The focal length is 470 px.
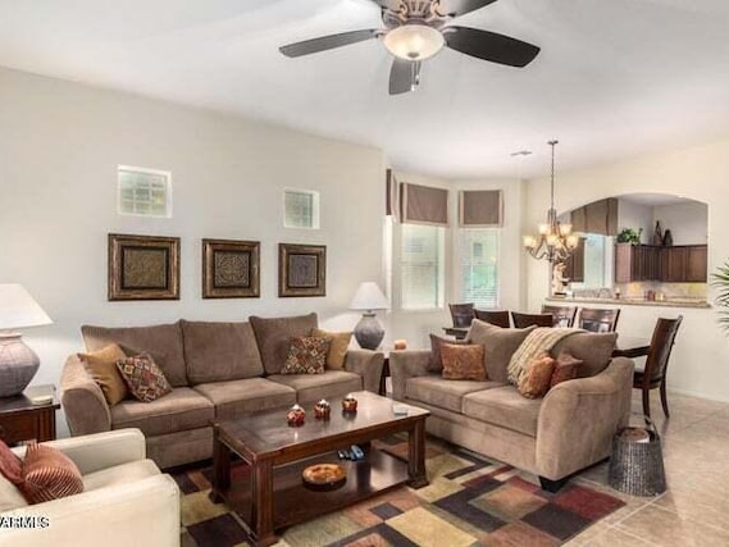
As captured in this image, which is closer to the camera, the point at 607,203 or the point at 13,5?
the point at 13,5

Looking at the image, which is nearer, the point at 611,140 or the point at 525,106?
the point at 525,106

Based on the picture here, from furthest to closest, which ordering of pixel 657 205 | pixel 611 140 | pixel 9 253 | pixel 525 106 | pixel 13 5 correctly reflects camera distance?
pixel 657 205
pixel 611 140
pixel 525 106
pixel 9 253
pixel 13 5

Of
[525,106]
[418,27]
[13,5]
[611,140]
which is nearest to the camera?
[418,27]

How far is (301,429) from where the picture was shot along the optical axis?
106 inches

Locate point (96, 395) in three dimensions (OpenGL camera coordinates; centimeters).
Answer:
(-165, -75, -288)

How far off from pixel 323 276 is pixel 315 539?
118 inches

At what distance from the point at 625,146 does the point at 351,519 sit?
4.90 meters

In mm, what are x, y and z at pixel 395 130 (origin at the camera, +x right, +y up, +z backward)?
(314, 1471, -4783)

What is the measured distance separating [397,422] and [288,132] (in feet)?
10.5

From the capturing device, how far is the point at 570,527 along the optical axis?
2.50 m

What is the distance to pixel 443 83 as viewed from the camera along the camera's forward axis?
3.60m

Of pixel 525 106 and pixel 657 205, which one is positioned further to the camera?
pixel 657 205

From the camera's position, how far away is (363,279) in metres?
5.41

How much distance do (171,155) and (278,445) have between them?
2.85 meters

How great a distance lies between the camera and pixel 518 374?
362 cm

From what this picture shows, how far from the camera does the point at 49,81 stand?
358cm

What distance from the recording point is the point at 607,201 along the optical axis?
25.6ft

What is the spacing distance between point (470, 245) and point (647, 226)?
4.28m

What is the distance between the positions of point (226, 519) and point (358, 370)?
6.02 feet

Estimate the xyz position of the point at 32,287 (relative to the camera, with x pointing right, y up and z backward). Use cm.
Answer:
(-248, -11, -351)

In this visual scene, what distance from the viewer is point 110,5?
2564 millimetres

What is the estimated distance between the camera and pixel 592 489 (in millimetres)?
2920
